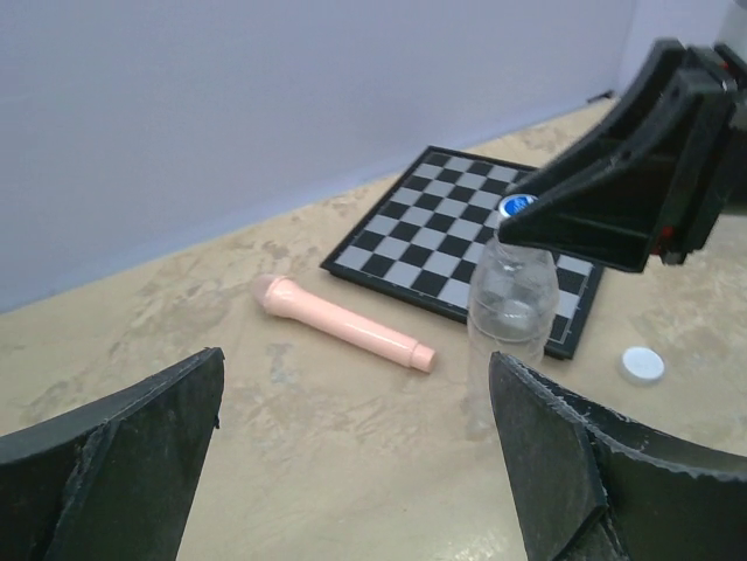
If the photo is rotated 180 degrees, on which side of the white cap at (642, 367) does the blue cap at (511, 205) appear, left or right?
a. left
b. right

b. right

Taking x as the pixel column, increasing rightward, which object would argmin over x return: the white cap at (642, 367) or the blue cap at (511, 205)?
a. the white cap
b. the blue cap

b. the blue cap

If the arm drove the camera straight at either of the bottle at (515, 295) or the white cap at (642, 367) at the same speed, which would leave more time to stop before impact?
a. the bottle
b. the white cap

b. the white cap

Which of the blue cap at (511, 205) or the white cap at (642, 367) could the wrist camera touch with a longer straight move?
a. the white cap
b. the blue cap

a. the white cap

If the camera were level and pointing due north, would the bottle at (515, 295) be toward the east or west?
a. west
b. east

b. east

